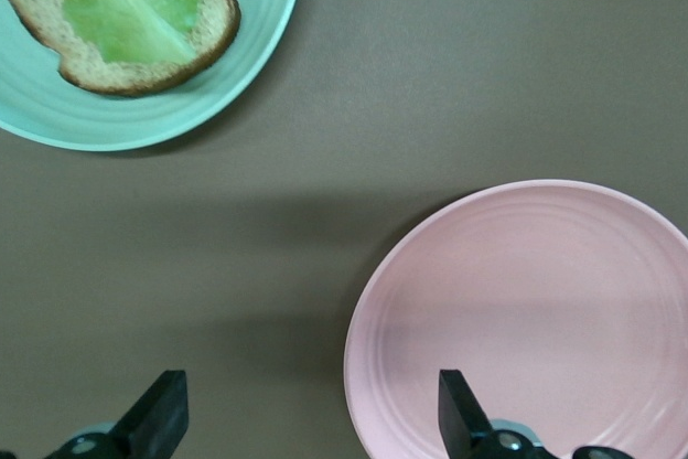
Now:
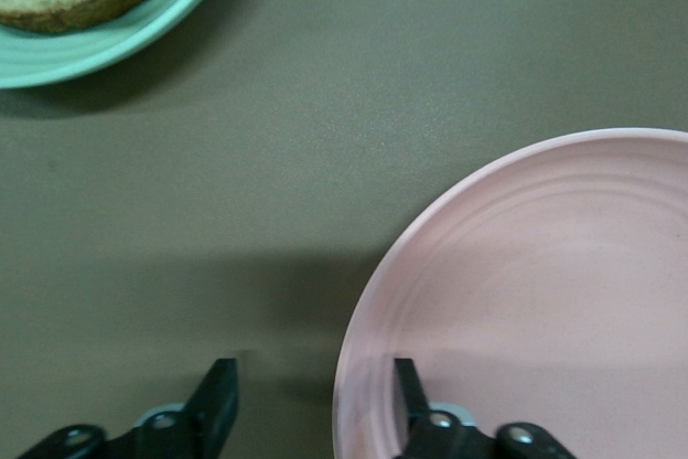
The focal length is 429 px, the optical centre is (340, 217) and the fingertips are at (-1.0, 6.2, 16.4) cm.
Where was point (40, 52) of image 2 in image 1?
[125, 111]
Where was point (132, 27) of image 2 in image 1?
[193, 93]
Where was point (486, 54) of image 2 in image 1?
[461, 109]
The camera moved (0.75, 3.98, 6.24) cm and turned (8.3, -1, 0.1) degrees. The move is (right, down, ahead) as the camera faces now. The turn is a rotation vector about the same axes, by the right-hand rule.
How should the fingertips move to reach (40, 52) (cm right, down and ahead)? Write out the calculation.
Match in image 1: (125, 111)
Lens distortion: small
Corrected for the turn = (125, 111) rotated by (-8.3, 1, -0.1) degrees = (139, 176)
Disparity in y = 176 − 52 = 124 px
Pixels from centre = 176 − 217 = -41 px
Depth = (focal length × move down − pixels from centre × move ahead) / disparity = (429 × 3.98 − (-41) × 6.24) / 124 = (1707.42 − (-255.84)) / 124 = 1963.26 / 124 = 15.8 cm
Right of the camera ≈ -11.2 cm
Down from the camera ≈ -6.2 cm
From the fingertips = (right, down, depth) − fingertips = (-11.2, -6.2, 15.8) − (-1.0, 6.2, 16.4) = (-10.2, -12.4, -0.6) cm
Between the fingers? no
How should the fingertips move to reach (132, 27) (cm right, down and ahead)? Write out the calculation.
Match in image 1: (193, 93)
Lens distortion: small
Corrected for the turn = (193, 93) rotated by (-8.3, 1, -0.1) degrees = (205, 159)
Disparity in y = 159 − 27 = 132 px
Pixels from centre = 159 − 217 = -58 px
Depth = (focal length × move down − pixels from centre × move ahead) / disparity = (429 × 3.98 − (-58) × 6.24) / 132 = (1707.42 − (-361.92)) / 132 = 2069.34 / 132 = 15.7 cm
Right of the camera ≈ -7.7 cm
Down from the camera ≈ -7.1 cm
From the fingertips = (right, down, depth) − fingertips = (-7.7, -7.1, 15.7) − (-1.0, 6.2, 16.4) = (-6.7, -13.3, -0.7) cm
Between the fingers? no
